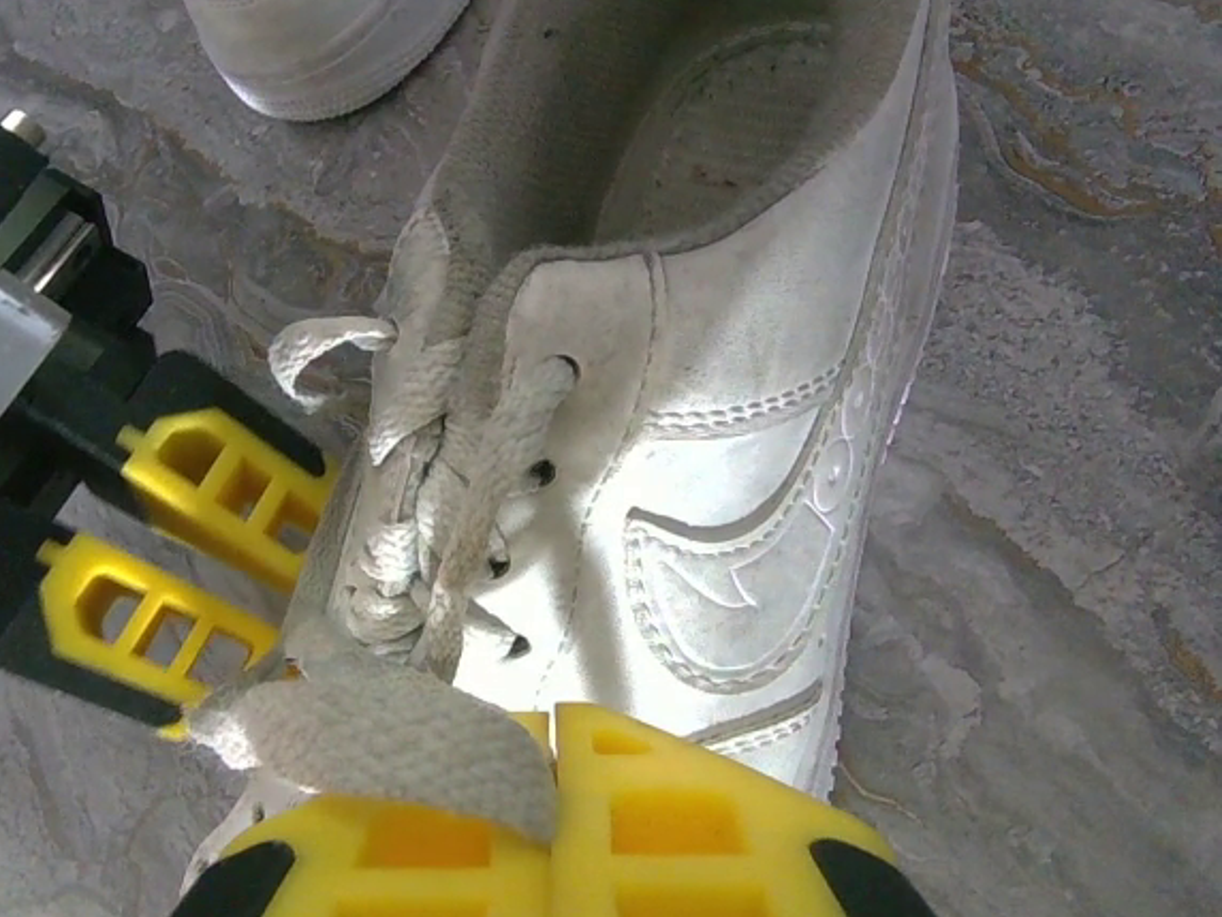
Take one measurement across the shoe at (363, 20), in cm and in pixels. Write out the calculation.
Physical size ≈ 7.7 cm
Edges: (193, 20), (456, 20)
Apparent size = 456 - 193 = 263 px
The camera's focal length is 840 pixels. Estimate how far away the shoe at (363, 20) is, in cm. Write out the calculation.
Depth = focal length × physical size / apparent size = 840 × 7.7 / 263 = 24.6 cm
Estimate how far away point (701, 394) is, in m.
0.109
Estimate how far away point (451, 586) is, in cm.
10.3
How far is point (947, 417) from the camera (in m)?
0.178
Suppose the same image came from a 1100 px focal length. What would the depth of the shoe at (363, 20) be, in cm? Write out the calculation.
Depth = focal length × physical size / apparent size = 1100 × 7.7 / 263 = 32.2 cm
